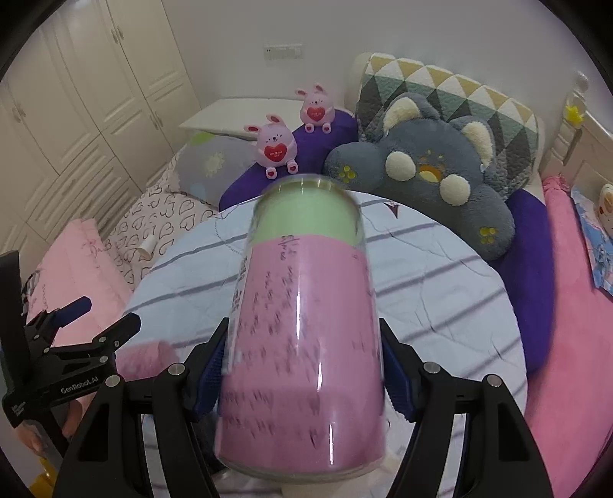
Distance to the spot at column 143, row 150 exceeds distance to the spot at column 400, row 332 by how much (centimetres)? Leave out the unit. Answer: 105.2
What's the straight distance from the spot at column 299, row 100 over to the spot at column 400, row 332 (centimetres)? Leave out the unit. Answer: 126.6
Please report the distance between the lens and the spot at column 299, row 100. I need it in centimetres. Leave out the unit. Answer: 106.4
